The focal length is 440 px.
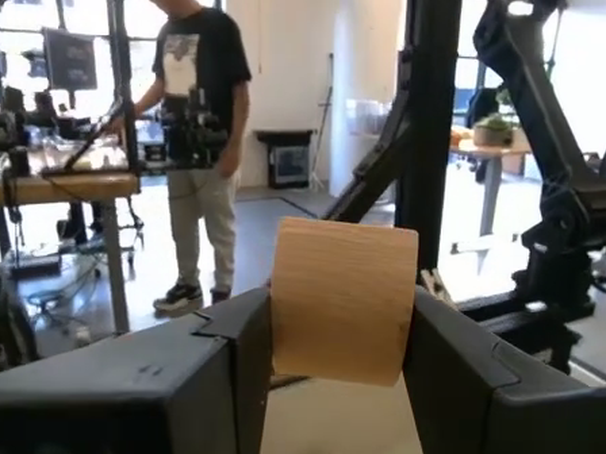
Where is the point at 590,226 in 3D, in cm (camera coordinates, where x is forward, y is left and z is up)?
(49.0, -31.7, 0.1)

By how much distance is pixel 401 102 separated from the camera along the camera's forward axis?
361mm

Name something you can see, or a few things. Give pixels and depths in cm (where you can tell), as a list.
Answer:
- tan wooden block (342, 300): 9.6 cm
- person (217, 70)

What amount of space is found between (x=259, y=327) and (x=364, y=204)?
280 millimetres

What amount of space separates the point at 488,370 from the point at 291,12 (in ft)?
17.014

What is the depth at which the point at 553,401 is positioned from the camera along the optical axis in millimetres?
49

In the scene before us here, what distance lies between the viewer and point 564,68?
4.548 metres

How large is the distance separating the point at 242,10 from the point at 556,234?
4.677 m

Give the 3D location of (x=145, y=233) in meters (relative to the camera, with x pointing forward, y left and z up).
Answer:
(3.425, 1.248, -0.049)

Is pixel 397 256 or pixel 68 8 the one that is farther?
pixel 68 8

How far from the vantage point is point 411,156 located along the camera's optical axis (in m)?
0.363

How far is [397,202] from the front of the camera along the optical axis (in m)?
0.381

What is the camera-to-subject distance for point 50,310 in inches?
78.18

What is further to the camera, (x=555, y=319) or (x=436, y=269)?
(x=555, y=319)

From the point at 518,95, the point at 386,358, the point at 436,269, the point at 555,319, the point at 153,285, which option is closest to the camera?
the point at 386,358

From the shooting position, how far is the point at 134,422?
3.5 cm

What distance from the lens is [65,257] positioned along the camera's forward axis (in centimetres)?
250.1
